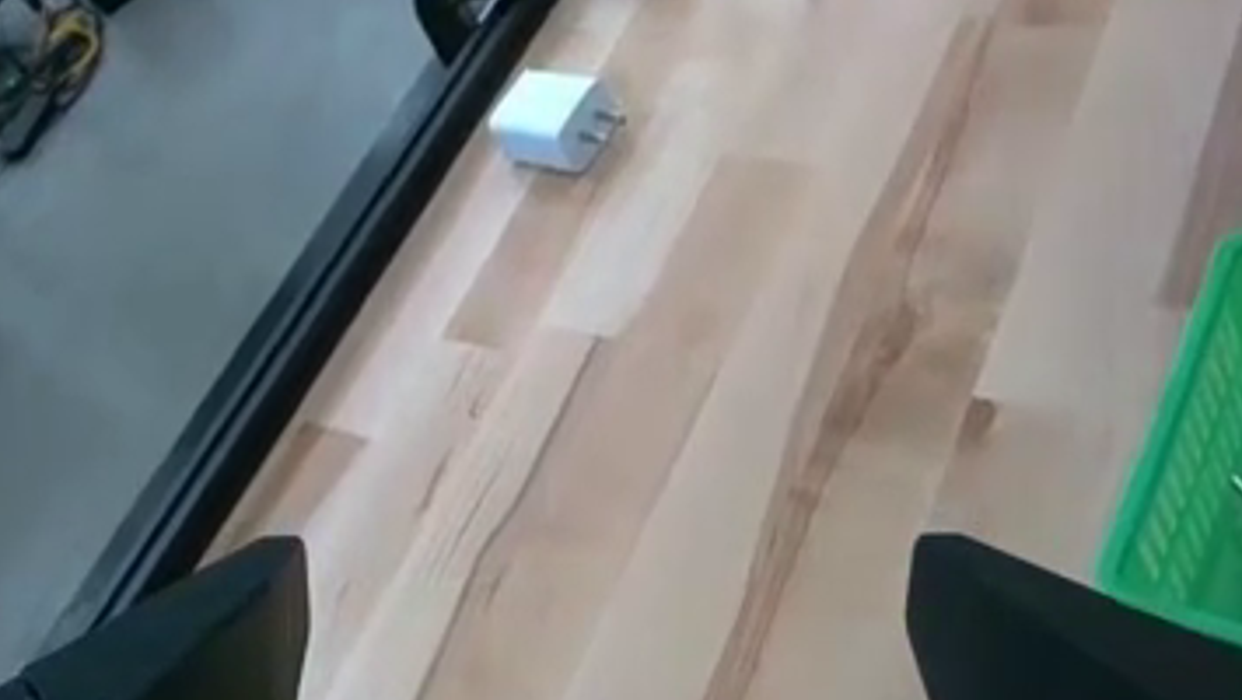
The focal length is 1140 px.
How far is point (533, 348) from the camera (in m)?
0.465
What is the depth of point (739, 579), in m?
0.365
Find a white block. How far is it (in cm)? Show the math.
Location: (558, 117)
Opposite edges: (513, 89), (597, 152)
Span in pixels = √((597 - 513)² + (152 - 89)²) = 105 px
True span ≈ 5.0 cm
Distance from the camera = focal length · true span / span in pixels = 1140 · 5.0 / 105 = 54.3 cm
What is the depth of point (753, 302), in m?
0.428
